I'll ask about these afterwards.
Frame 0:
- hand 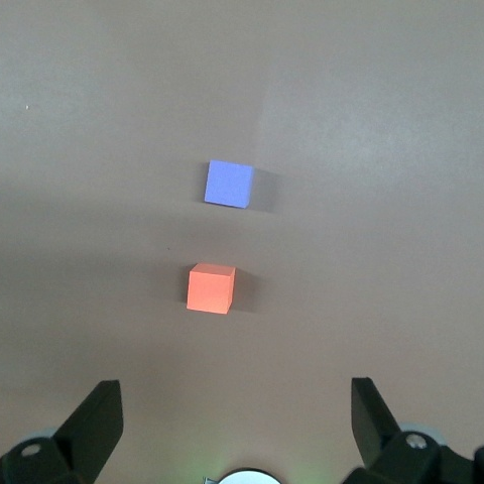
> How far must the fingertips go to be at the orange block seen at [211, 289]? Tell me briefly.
17.0in in a straight line.
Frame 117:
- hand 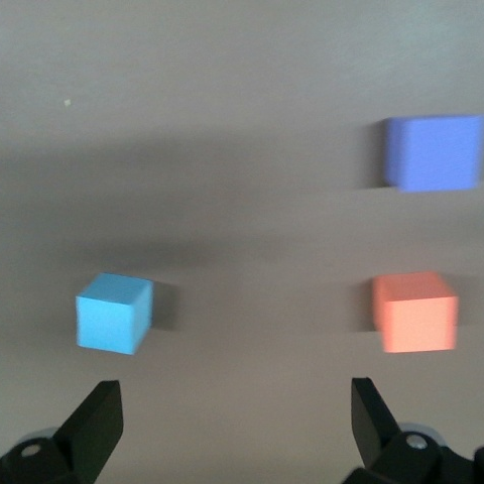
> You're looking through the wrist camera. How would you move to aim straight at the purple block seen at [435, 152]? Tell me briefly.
Slide 6.2in to the right and 4.6in up.
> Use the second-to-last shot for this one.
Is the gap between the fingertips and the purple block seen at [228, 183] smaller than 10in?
no
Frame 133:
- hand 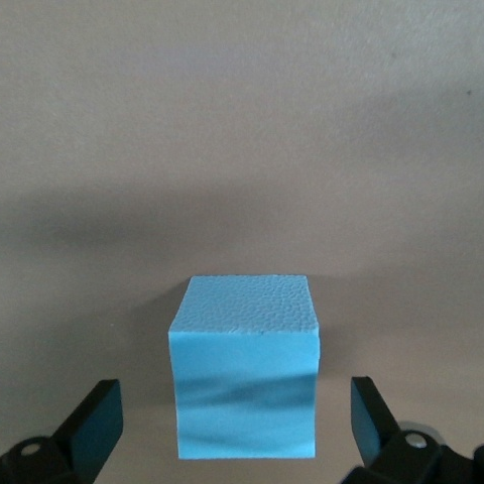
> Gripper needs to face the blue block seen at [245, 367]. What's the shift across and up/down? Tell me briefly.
0.2in to the right and 0.7in up should do it.
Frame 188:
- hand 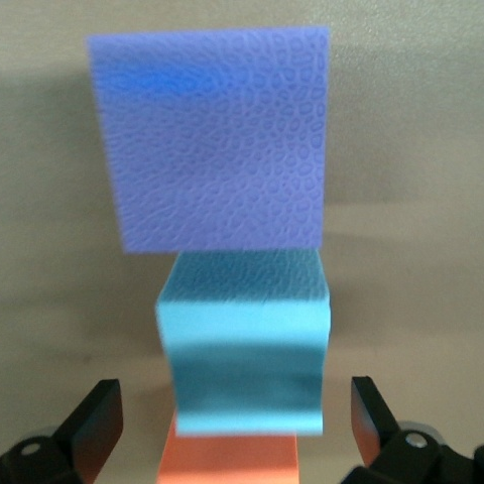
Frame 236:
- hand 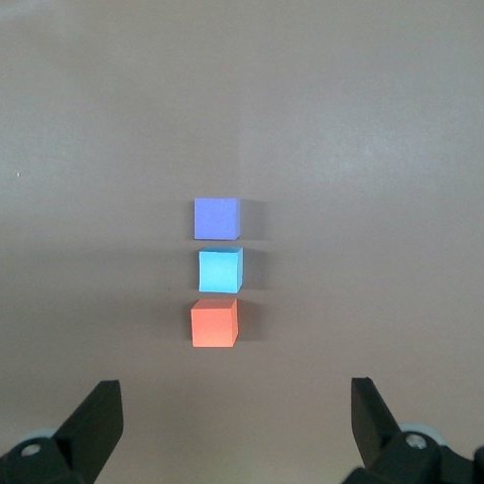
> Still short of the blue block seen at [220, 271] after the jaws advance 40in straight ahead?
no
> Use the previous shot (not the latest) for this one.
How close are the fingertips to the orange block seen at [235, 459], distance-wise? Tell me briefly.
It measures 1.6in.
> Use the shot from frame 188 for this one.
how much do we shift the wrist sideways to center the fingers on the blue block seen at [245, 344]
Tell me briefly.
My estimate is 0.2in to the right.
